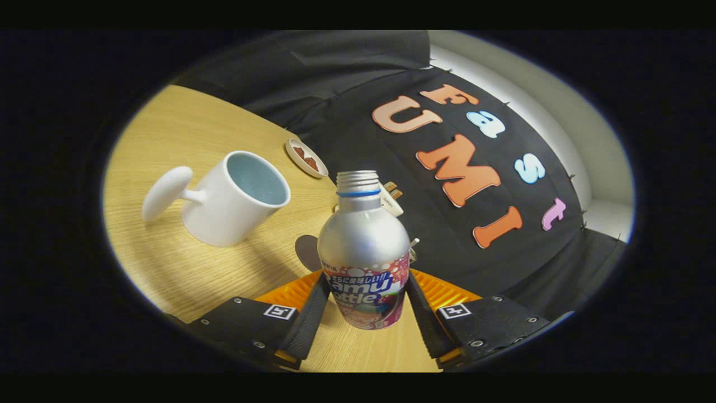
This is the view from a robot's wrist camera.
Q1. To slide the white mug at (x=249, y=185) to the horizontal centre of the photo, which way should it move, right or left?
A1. right

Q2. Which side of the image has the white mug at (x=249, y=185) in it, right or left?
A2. left

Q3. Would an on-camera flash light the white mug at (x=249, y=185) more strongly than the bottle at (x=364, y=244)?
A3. no

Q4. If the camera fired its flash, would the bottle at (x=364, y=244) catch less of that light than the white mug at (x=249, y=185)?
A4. no

